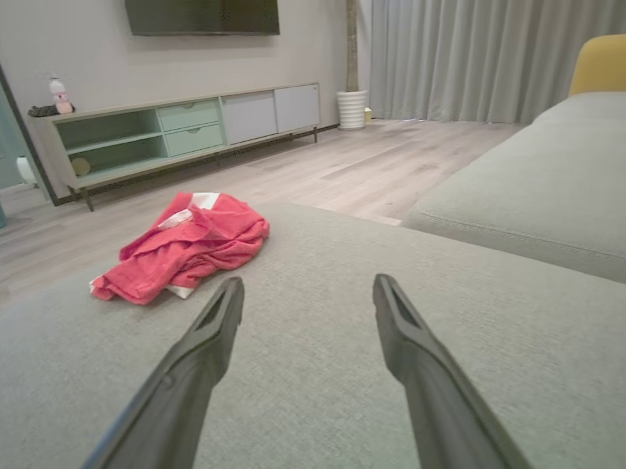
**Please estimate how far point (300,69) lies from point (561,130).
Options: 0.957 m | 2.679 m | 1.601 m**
2.679 m

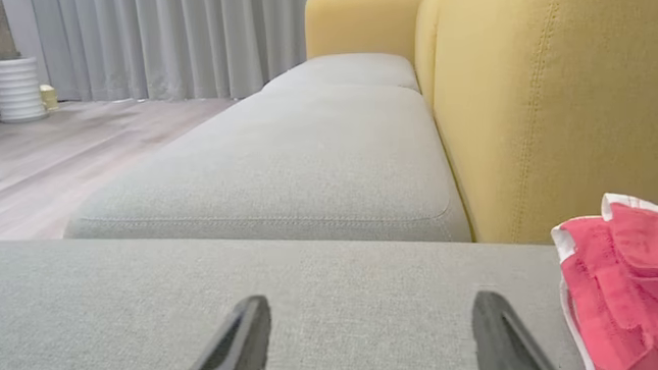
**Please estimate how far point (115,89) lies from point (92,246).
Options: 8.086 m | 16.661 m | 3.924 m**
3.924 m

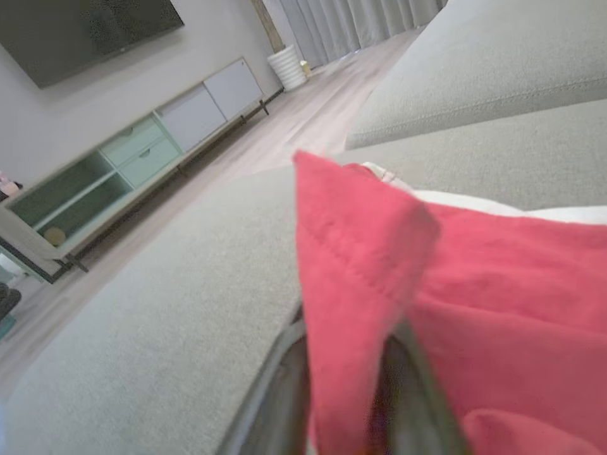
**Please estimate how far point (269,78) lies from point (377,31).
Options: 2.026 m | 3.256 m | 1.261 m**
1.261 m

